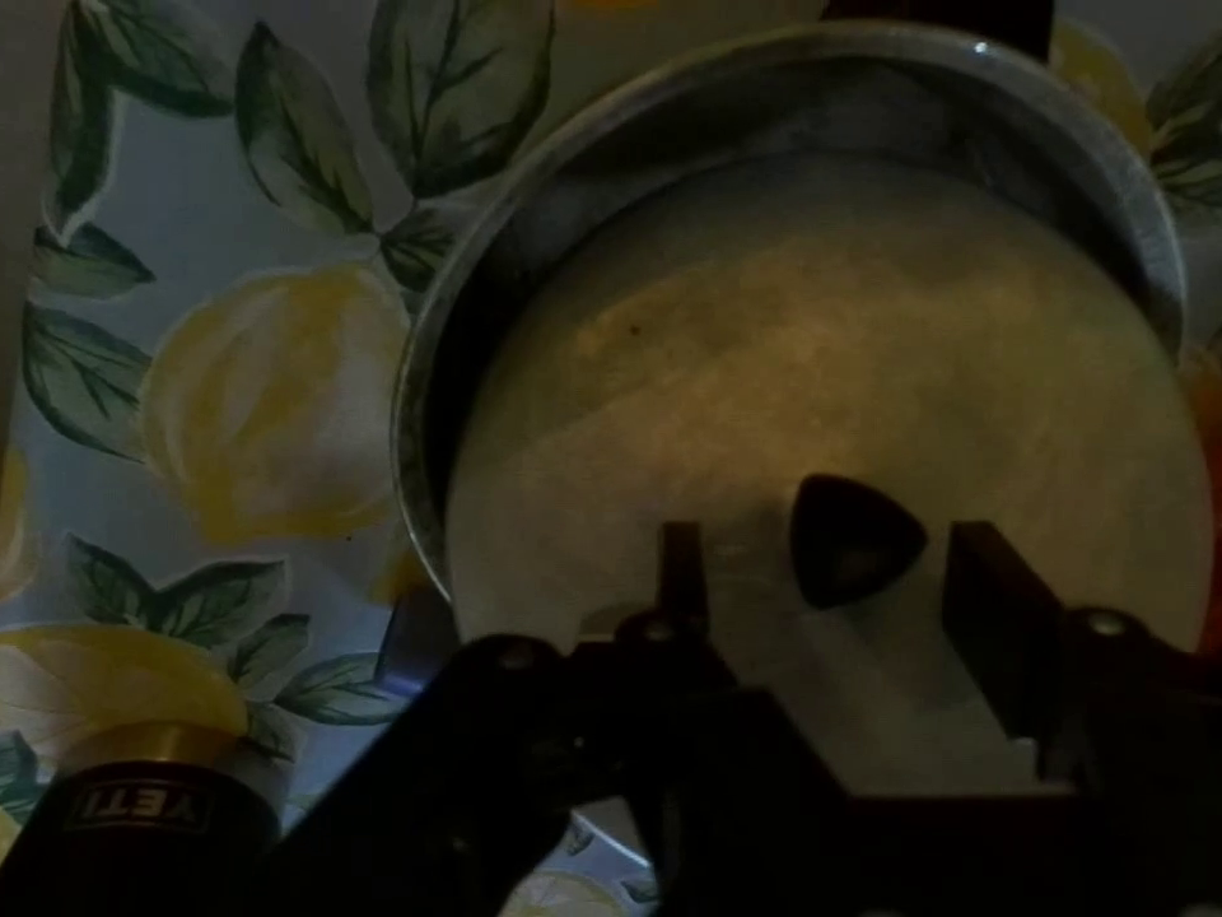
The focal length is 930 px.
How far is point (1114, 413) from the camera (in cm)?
17.9
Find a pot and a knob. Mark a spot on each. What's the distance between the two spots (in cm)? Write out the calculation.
Pot: pixel (849, 102), depth ≈ 17.5 cm
Knob: pixel (858, 541), depth ≈ 16.1 cm
Gap across the image ≈ 8.1 cm
Depth gap = 17.5 - 16.1 = 1.4 cm
Distance = sqrt(gap across the image^2 + depth gap^2) = sqrt(8.1^2 + 1.4^2) = 8.2 cm
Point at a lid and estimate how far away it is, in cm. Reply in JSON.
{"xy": [836, 319], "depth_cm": 17.1}
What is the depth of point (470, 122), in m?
0.201
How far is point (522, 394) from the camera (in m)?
0.183
